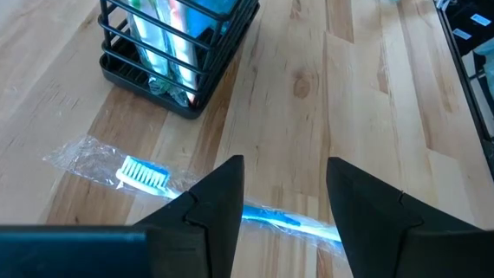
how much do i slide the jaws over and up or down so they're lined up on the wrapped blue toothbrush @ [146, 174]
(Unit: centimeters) left 8.2 / down 3.4
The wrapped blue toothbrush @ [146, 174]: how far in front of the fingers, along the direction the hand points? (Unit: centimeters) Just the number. 5.7
